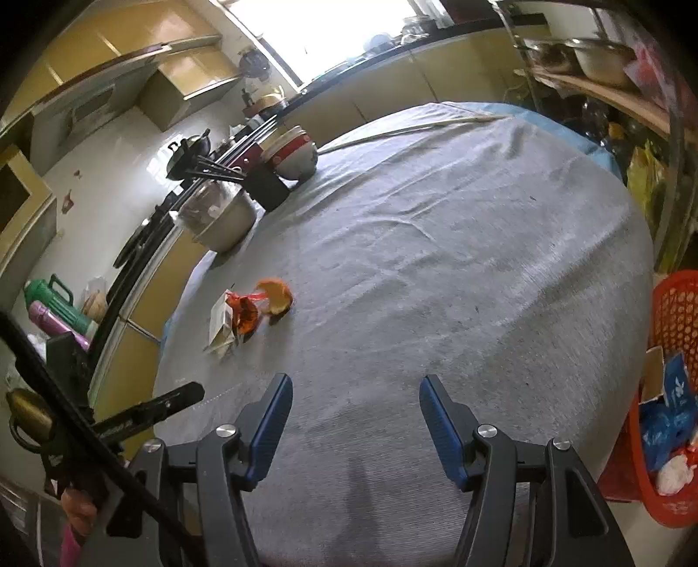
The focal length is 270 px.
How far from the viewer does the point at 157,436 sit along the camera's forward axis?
1.046ft

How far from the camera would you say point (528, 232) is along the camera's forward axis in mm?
181

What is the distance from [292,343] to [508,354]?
0.195m

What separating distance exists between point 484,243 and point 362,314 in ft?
0.403

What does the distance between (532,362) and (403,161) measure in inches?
13.44

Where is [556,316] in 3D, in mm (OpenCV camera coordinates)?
(129, 6, 135)

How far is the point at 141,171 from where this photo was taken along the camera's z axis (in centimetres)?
99.9

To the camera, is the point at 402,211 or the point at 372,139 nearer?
the point at 402,211

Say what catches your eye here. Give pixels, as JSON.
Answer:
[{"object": "red basket", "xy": [674, 314]}]

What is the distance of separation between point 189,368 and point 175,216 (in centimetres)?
38.5

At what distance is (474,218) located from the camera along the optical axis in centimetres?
22.2

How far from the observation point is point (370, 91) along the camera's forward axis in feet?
3.590

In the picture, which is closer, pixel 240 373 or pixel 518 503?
pixel 518 503

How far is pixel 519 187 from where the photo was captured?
21.0 cm

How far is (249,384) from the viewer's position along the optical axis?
0.264 m

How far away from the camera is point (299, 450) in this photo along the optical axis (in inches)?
7.38

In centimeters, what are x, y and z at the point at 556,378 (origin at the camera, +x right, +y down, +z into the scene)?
(11.8, 4.1, 11.9)

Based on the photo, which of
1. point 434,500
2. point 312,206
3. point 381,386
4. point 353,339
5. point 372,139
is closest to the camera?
point 434,500
